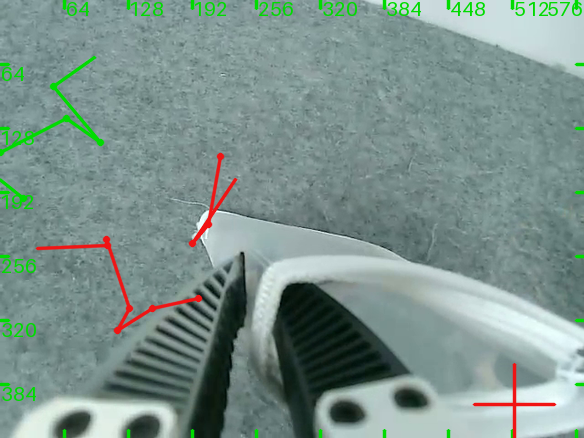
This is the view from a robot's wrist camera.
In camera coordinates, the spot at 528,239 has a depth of 32.2 centimetres.
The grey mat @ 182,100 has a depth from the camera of 33.6 centimetres.
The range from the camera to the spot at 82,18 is 35.4 centimetres.
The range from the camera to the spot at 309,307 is 10.7 centimetres.
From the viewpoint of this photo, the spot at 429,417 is 7.0 centimetres away.
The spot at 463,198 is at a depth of 32.7 centimetres.
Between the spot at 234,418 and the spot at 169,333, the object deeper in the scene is the spot at 234,418.
